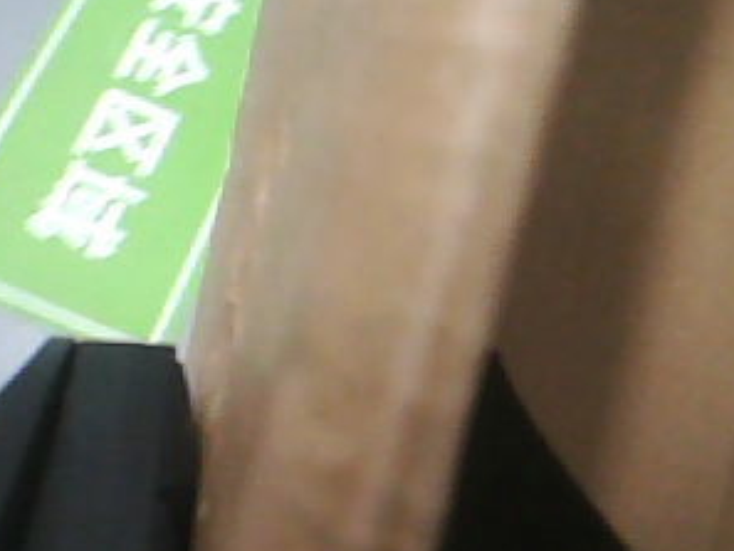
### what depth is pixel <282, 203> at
It's about 0.089 meters away.

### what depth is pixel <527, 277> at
It's about 0.325 meters away.

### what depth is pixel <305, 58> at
It's about 0.099 meters away.

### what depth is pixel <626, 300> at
It's about 0.328 meters away.

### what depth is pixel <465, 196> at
It's about 0.068 meters away.

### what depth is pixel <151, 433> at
It's about 0.101 meters away.

